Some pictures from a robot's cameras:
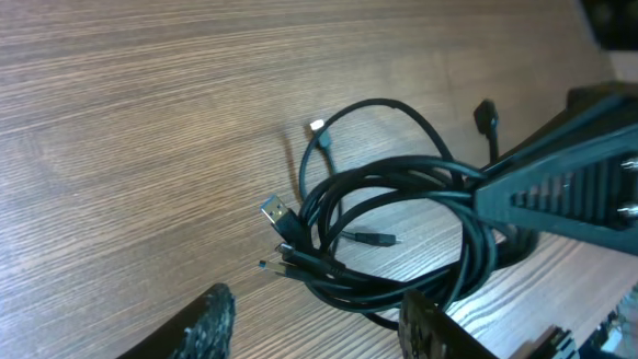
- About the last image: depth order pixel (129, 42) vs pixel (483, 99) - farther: Pixel (483, 99)
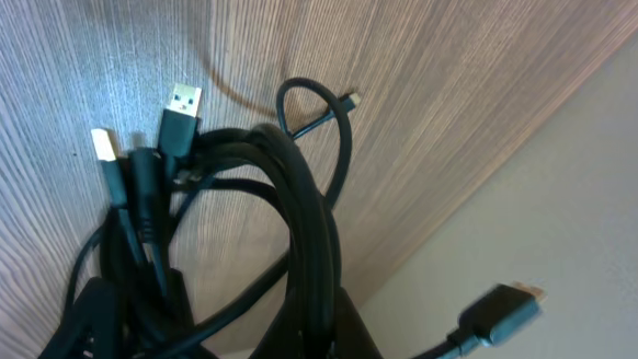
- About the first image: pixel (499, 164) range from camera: 6.4 inches
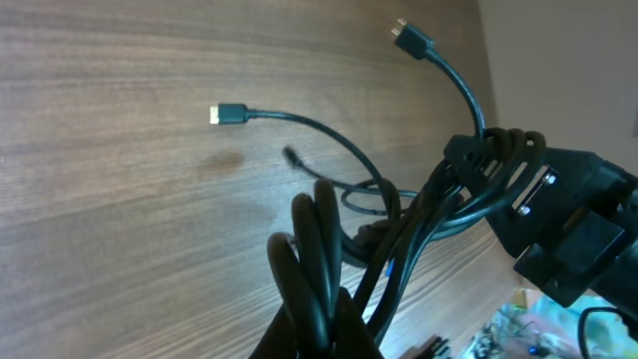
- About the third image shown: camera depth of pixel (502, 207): 7.8 inches
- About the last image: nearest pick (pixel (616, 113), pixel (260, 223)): Pixel (260, 223)
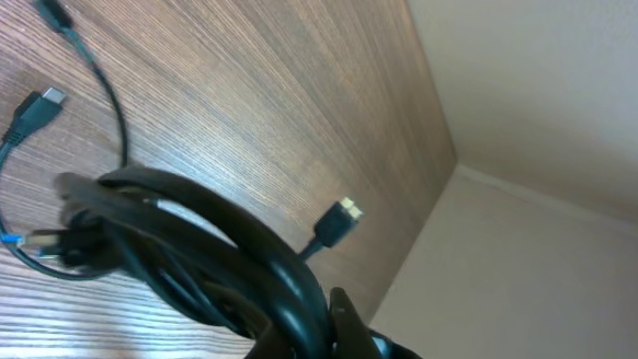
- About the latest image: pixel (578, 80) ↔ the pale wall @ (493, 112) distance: 7.6 inches
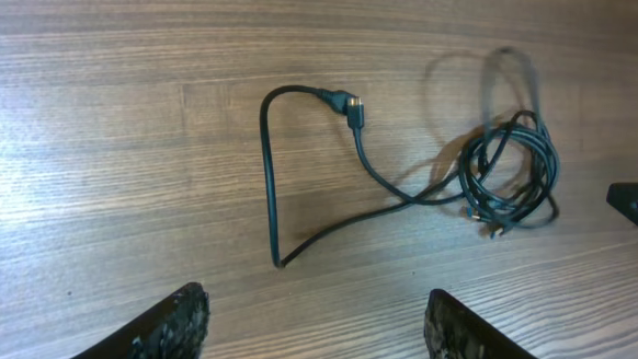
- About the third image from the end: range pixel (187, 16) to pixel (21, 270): 10.8 inches
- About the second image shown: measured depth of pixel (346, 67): 11.0 inches
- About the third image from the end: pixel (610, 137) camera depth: 28.1 inches
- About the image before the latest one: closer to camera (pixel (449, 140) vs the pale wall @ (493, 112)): The pale wall @ (493, 112)
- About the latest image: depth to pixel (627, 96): 19.0 inches
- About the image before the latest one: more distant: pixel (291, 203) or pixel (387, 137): Pixel (387, 137)
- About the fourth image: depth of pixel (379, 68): 22.4 inches
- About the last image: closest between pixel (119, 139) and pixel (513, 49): Pixel (119, 139)
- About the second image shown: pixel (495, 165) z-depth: 18.6 inches
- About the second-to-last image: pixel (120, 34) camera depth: 11.3 inches
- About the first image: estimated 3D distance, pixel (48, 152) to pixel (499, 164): 11.7 inches
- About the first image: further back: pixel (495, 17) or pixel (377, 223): Pixel (495, 17)
